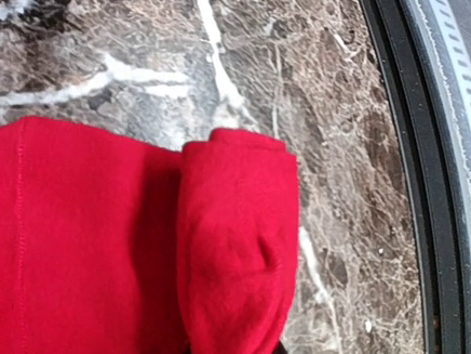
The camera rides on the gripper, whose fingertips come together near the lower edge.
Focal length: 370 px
planar gripper move to the bright red soft fabric sock seen at (239, 183) (millimetres; count right and down as positive) ... [+1, -41]
fingertip plane to the bright red soft fabric sock seen at (239, 183) (millimetres) ... 19
